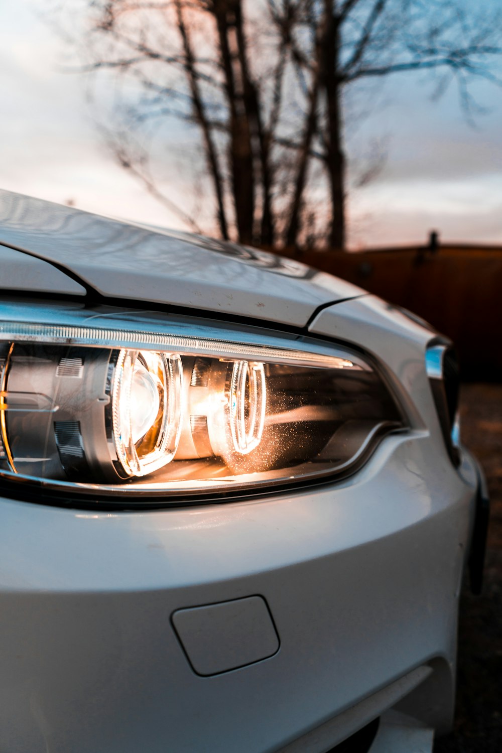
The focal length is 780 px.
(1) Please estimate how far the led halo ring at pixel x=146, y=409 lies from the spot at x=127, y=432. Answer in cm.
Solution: Straight line: 2.2 centimeters.
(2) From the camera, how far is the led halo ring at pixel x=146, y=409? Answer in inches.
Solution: About 23.5 inches.
